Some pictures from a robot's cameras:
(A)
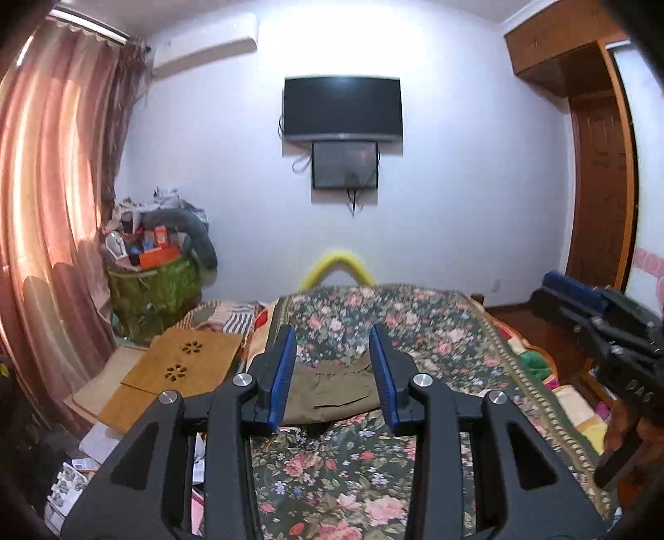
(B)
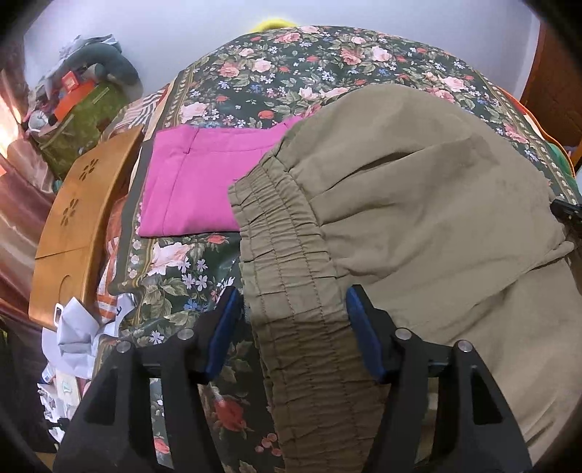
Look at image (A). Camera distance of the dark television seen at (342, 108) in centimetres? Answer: 134
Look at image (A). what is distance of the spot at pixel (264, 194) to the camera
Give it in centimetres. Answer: 157
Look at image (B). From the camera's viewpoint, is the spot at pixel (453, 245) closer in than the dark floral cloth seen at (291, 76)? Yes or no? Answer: Yes
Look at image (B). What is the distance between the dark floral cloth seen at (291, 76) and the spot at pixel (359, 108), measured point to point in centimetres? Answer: 30
